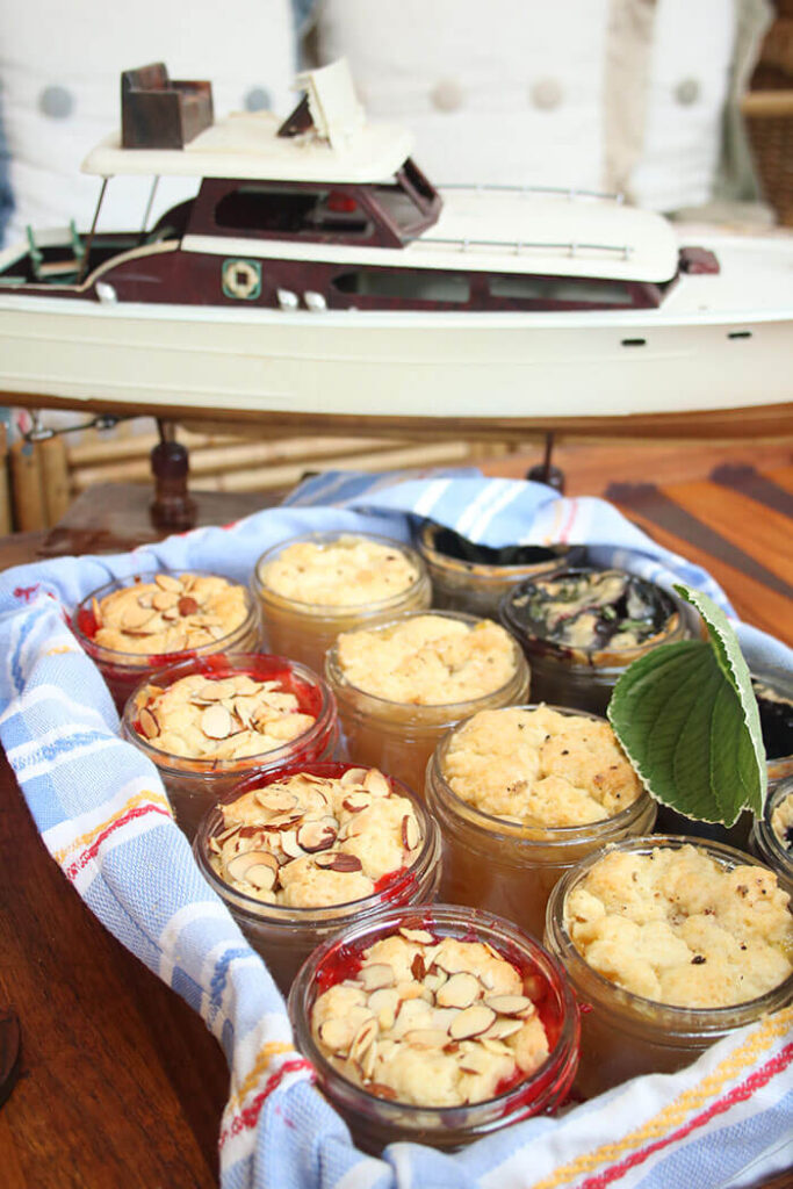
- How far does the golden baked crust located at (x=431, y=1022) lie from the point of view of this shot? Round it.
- 19 inches
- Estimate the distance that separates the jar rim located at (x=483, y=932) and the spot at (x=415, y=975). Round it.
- 1 inch
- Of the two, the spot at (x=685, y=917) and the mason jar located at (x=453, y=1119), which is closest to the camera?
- The mason jar located at (x=453, y=1119)
